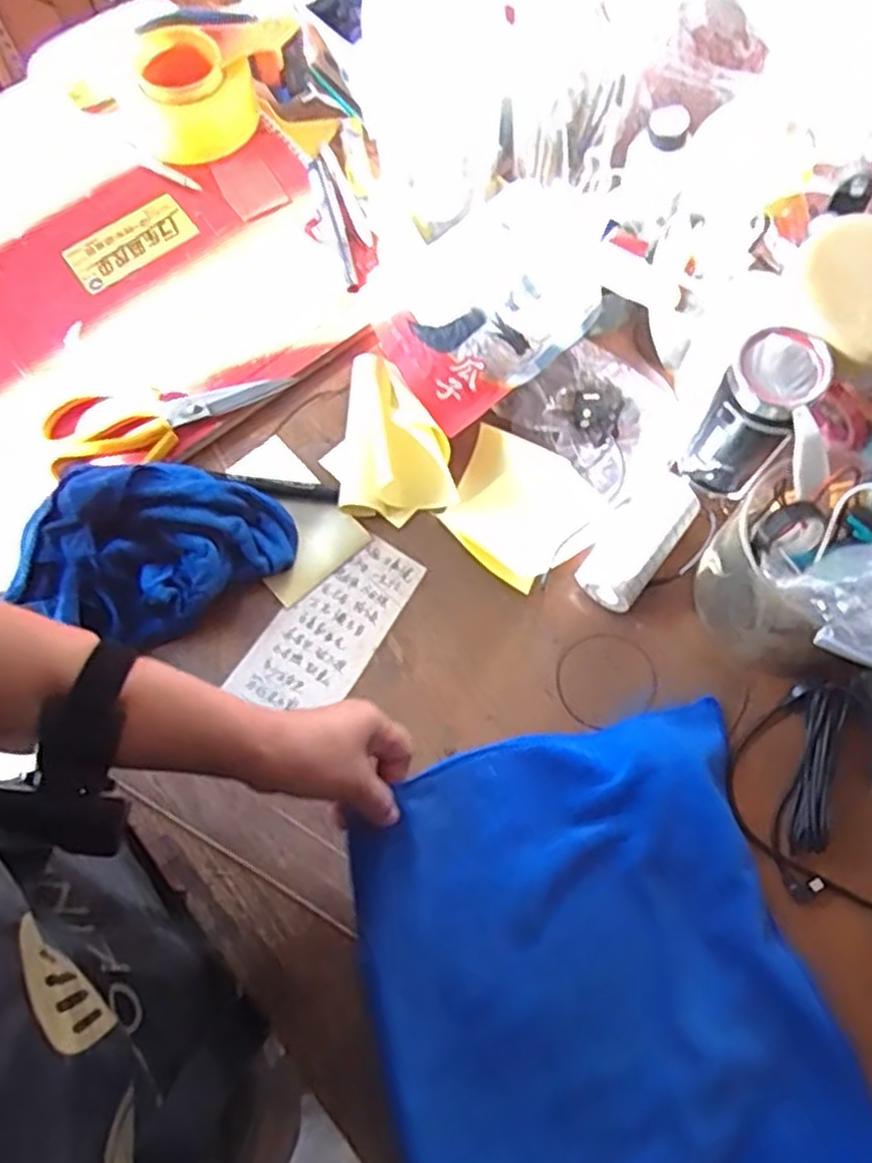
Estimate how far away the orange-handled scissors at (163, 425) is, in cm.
64.3
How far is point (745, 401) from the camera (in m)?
0.523
